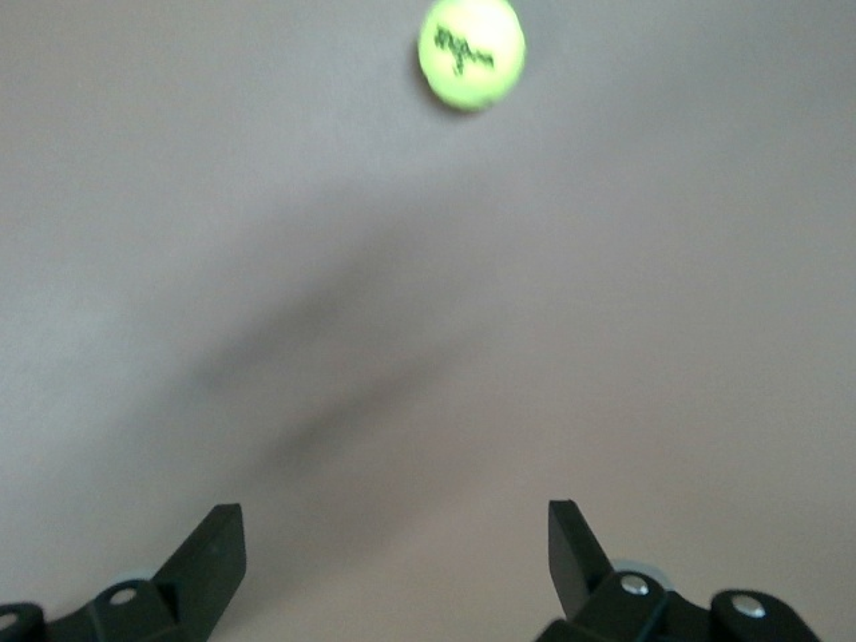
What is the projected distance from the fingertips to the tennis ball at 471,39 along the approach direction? Approx. 6.6 inches.
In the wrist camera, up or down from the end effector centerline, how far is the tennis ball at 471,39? Up 8.3 inches.
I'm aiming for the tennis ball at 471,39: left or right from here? Right.
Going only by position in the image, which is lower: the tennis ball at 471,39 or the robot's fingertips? The robot's fingertips.
